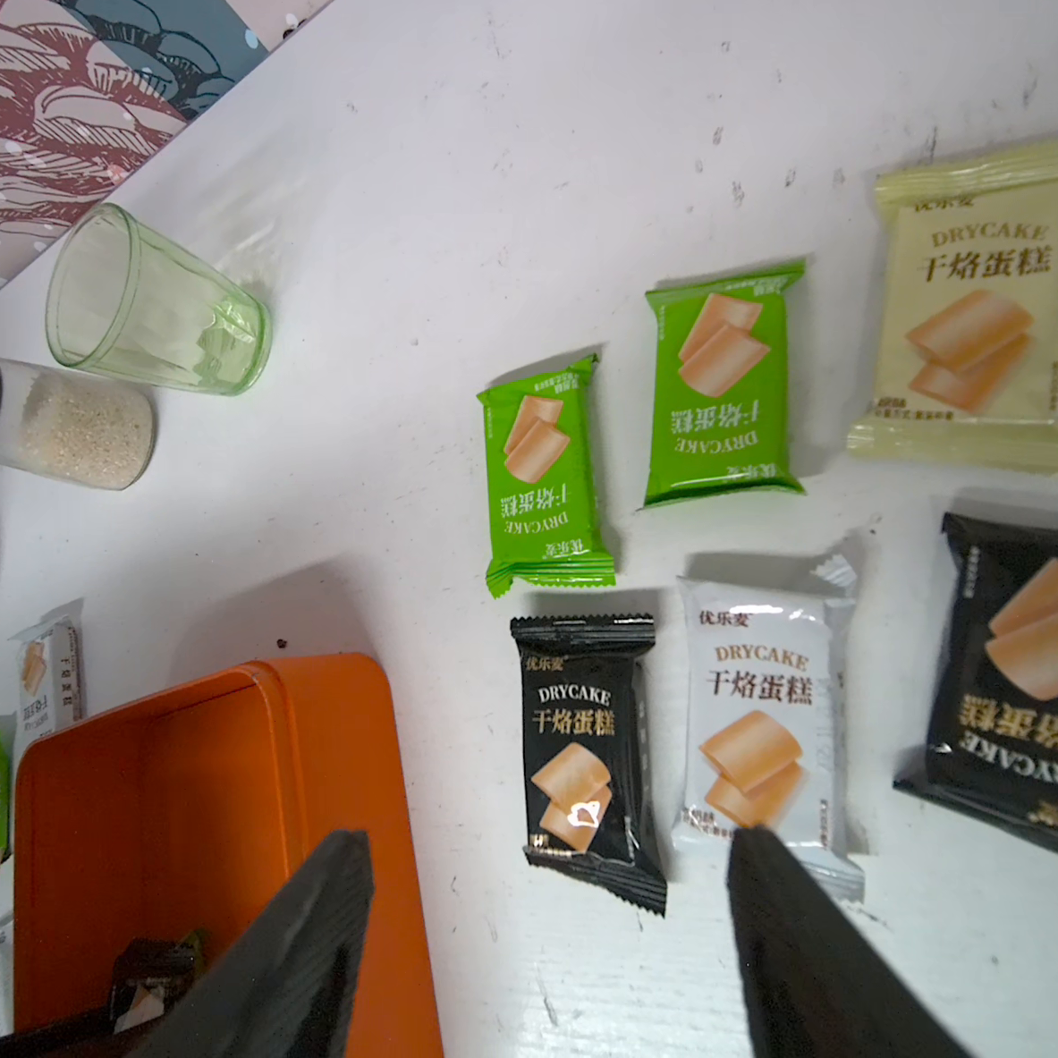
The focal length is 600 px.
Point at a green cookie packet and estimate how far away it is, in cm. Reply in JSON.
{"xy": [544, 519], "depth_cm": 22.5}
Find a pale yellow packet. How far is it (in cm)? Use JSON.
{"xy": [979, 217], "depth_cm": 17.3}
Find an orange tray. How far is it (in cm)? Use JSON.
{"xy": [186, 795], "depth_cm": 31.4}
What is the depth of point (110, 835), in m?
0.311
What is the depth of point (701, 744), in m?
0.189
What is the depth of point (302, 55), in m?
0.354
